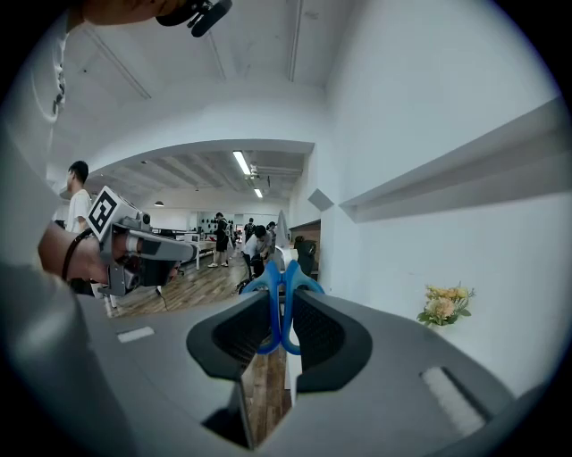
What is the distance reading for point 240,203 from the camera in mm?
4491

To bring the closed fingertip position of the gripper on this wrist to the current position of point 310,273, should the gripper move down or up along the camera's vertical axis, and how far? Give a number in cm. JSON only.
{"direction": "down", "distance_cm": 38.8}

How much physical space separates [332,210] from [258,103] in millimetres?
1486

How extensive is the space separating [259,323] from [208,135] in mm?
1718

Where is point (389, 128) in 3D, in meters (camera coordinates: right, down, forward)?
(0.507, -0.480, 0.475)

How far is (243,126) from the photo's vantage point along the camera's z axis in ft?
3.94

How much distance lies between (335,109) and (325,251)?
1457mm

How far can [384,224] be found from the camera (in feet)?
2.46

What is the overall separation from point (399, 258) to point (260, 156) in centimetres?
340.7

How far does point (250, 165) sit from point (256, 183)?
114.0cm

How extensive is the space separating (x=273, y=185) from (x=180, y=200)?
3.52 metres

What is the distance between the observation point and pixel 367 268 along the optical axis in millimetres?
885

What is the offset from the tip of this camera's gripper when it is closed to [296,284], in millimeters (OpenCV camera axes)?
(16, -4, 3)

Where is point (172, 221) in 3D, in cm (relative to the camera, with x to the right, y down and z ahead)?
(-414.6, -19.0, 414.6)

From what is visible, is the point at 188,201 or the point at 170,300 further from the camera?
the point at 188,201

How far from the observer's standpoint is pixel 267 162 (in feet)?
10.85

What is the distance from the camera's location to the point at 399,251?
0.61 metres

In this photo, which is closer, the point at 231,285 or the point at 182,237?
the point at 231,285

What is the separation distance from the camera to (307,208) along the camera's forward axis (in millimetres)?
2499

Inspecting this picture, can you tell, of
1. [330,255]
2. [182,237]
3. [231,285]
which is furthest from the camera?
[182,237]

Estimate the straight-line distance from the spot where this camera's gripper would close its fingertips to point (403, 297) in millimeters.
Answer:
824

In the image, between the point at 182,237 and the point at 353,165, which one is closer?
the point at 353,165

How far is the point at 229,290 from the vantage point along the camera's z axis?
245.7 centimetres

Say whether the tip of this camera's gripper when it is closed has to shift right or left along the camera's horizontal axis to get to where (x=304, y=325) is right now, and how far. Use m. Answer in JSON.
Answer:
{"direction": "right", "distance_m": 0.021}

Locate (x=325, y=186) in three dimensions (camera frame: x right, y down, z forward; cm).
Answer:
(35.1, -34.8, 112.1)

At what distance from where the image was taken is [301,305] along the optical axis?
0.300 feet

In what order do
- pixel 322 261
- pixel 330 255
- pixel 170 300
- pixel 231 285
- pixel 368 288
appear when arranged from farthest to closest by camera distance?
pixel 231 285, pixel 170 300, pixel 322 261, pixel 330 255, pixel 368 288
